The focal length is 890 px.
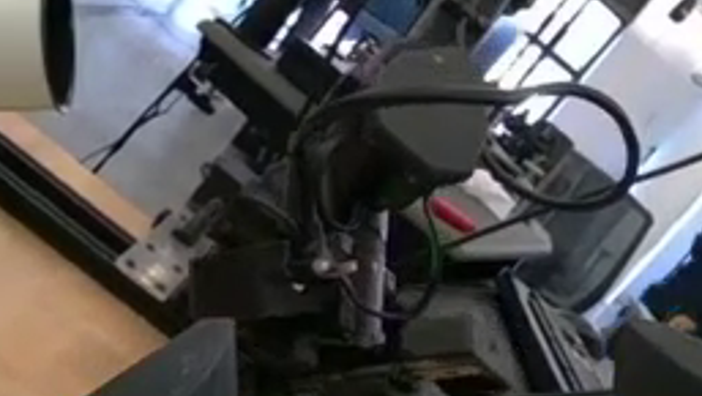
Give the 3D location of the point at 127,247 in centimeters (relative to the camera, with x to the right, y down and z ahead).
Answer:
(-19.1, 4.2, 75.6)

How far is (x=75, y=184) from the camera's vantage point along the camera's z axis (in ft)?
2.620

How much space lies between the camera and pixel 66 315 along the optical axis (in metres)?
0.638

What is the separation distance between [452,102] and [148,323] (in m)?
0.388

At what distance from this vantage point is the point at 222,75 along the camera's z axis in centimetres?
114.0

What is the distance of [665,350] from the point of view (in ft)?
0.309

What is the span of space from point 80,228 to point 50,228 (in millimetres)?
30

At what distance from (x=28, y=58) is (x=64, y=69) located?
0.058 m

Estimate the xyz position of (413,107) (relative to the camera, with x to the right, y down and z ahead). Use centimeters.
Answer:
(2.9, -4.2, 40.9)

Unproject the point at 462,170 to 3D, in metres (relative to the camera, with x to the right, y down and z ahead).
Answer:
(0.051, -0.013, 0.403)

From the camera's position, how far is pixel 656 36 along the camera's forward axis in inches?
194.74

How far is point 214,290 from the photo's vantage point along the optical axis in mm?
399

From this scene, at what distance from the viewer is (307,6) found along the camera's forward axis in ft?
3.787

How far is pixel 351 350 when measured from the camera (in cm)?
40.6

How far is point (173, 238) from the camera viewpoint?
0.810m
